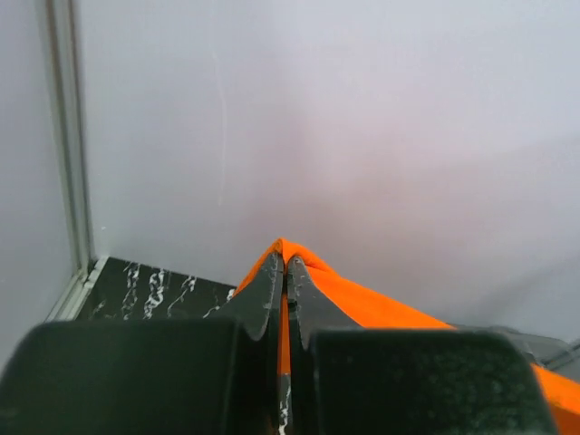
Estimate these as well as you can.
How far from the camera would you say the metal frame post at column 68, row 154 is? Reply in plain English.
The camera is separated from the metal frame post at column 68, row 154 by 21.0 in.
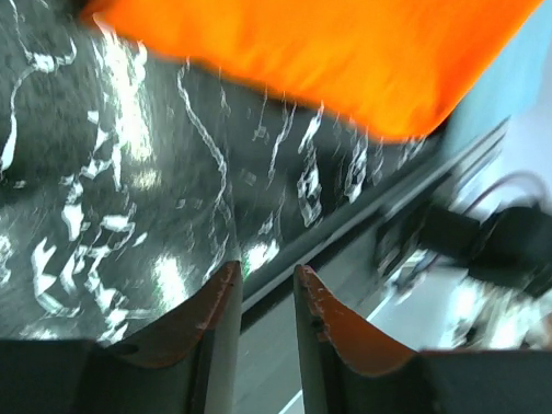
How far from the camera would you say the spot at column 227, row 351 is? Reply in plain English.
The camera is separated from the spot at column 227, row 351 by 4.1 in.
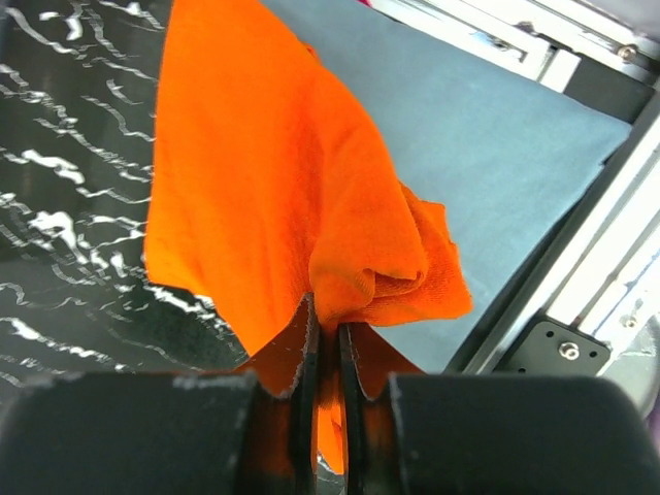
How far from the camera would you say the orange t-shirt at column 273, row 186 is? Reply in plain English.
The camera is separated from the orange t-shirt at column 273, row 186 by 7.4 in.
